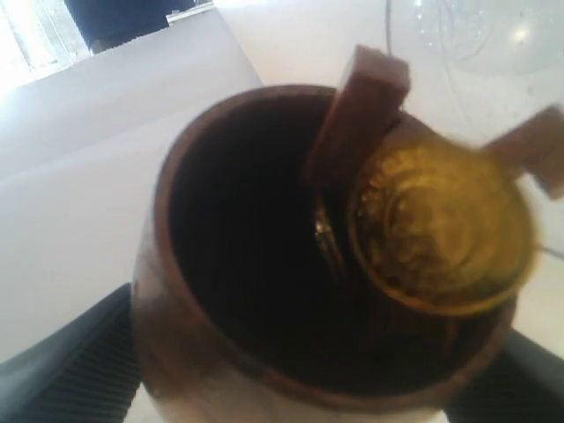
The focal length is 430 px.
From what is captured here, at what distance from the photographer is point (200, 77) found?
1.968 feet

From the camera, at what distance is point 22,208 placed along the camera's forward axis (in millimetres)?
508

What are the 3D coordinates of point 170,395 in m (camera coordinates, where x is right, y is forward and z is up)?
(-0.021, 0.083, -0.039)

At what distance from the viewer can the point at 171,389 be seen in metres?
0.081

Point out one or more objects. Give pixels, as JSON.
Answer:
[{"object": "brown block", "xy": [357, 115]}, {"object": "gold coin", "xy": [441, 229]}]

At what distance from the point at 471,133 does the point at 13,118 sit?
1.713 feet

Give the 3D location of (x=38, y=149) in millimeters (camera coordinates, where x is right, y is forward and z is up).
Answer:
(-295, 533, 52)

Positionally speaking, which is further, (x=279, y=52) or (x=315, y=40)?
(x=279, y=52)

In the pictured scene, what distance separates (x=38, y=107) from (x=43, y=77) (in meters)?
0.044

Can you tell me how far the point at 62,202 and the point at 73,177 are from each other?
0.107 ft

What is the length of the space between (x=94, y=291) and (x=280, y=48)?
1.163 ft

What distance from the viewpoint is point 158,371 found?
83mm

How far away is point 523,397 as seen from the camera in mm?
73

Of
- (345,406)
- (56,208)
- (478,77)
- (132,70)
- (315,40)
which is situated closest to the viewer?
(345,406)

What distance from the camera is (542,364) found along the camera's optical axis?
7.8 cm

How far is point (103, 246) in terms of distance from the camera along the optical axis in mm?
511

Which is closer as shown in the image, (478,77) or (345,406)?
(345,406)

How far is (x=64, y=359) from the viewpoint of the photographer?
0.077 m
